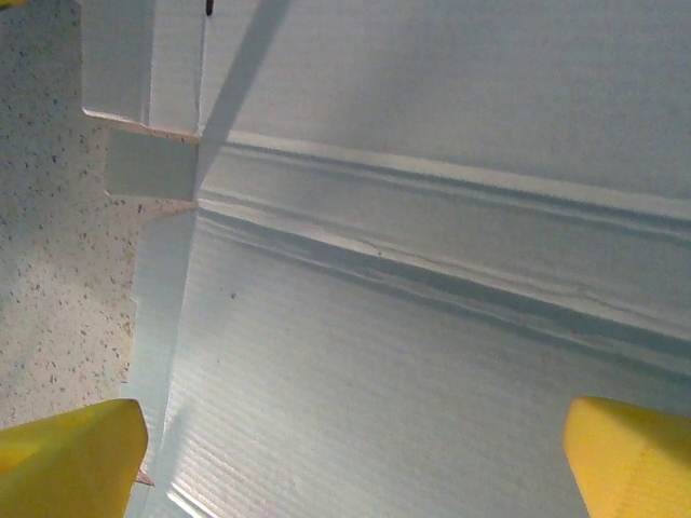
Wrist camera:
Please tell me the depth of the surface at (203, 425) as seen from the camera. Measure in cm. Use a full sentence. Relative to the camera, the surface at (203, 425) sits at a depth of 18.4 centimetres.
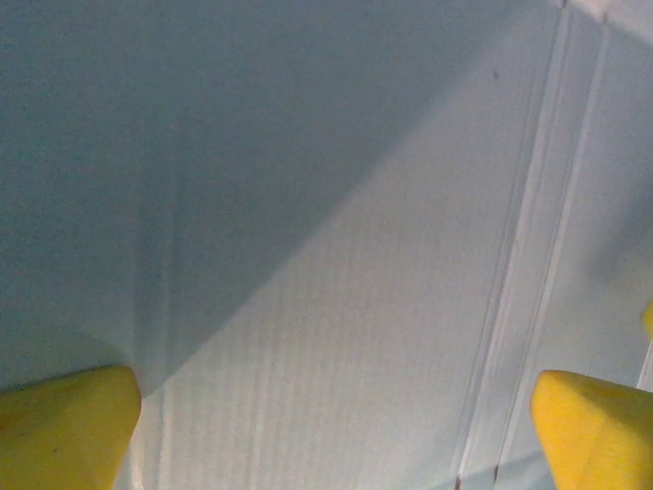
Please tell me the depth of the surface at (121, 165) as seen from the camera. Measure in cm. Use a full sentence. Relative to the camera, the surface at (121, 165) sits at a depth of 8.4 centimetres.
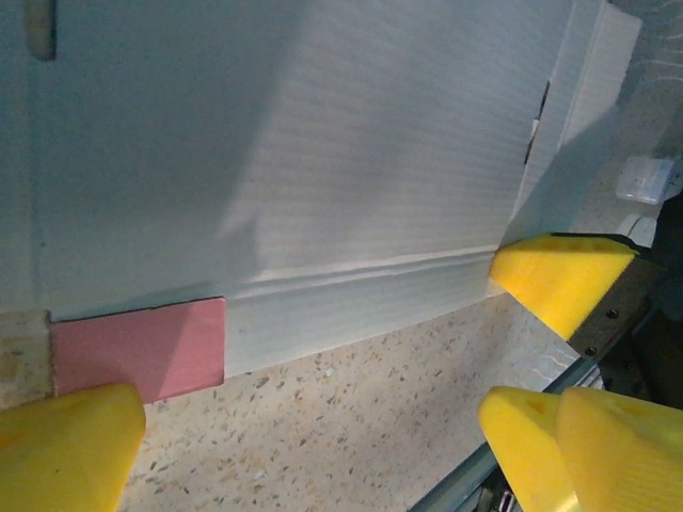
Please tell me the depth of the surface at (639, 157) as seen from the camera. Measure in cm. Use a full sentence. Relative to the camera, the surface at (639, 157) sits at a depth of 36.0 centimetres.
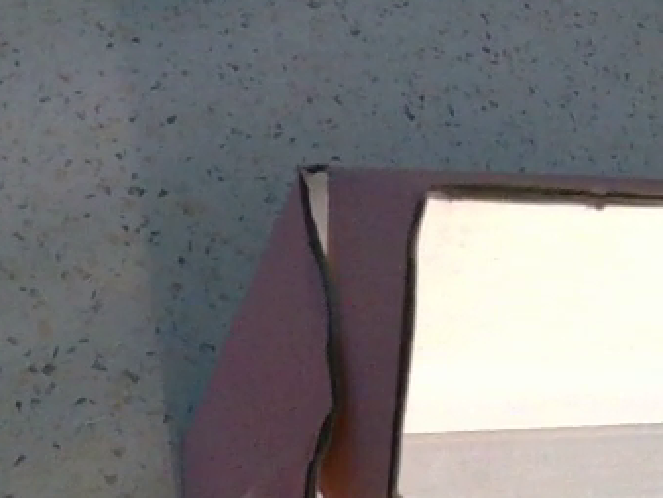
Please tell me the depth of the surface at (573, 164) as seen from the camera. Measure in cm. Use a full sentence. Relative to the camera, the surface at (573, 164) sits at a depth of 27.8 centimetres.
